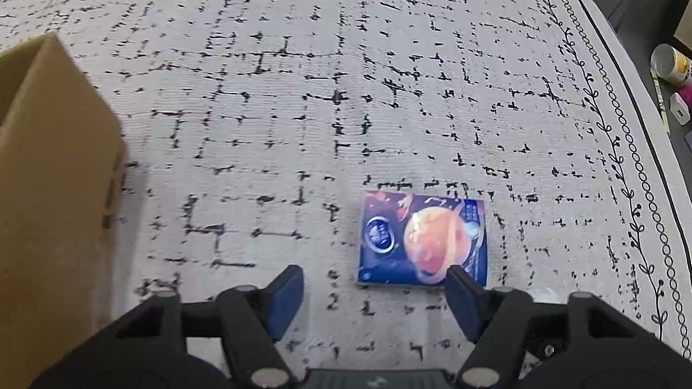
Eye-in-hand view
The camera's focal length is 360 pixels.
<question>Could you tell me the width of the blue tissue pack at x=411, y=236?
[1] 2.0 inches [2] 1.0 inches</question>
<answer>1</answer>
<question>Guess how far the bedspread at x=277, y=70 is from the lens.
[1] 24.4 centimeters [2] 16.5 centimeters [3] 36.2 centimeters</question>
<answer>1</answer>
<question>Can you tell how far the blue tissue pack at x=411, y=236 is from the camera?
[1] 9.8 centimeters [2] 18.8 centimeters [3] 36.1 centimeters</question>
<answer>2</answer>
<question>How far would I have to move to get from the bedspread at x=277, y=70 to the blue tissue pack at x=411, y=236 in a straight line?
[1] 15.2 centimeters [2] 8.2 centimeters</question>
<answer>1</answer>
